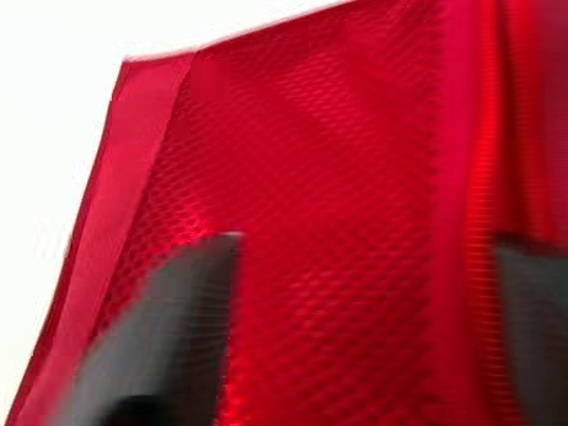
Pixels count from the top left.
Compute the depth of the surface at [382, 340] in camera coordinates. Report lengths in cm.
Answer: The camera is 9.9 centimeters from the surface at [382, 340].
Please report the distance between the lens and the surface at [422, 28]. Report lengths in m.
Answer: It's roughly 0.137 meters from the lens.
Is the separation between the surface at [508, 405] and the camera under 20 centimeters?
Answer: yes
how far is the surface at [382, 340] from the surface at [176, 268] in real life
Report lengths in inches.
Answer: approx 1.8 inches
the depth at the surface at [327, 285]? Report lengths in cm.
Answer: The surface at [327, 285] sits about 11.3 centimeters away.
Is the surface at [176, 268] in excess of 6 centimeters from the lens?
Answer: yes
